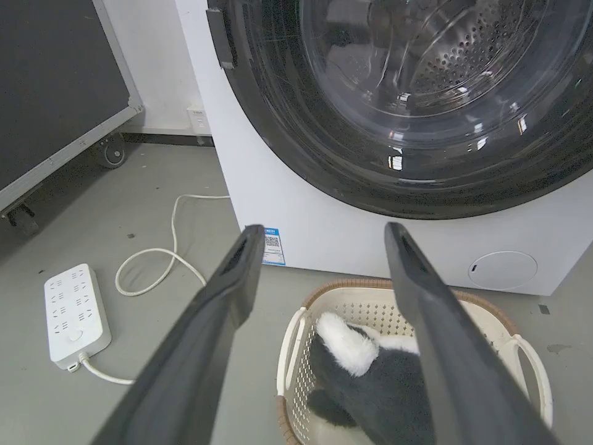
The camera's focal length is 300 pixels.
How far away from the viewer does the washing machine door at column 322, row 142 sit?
~404 mm

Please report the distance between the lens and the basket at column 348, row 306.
~475 mm

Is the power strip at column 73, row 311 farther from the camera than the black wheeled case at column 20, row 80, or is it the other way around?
The black wheeled case

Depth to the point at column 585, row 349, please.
~468 mm

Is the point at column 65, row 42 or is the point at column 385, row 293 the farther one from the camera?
The point at column 65, row 42

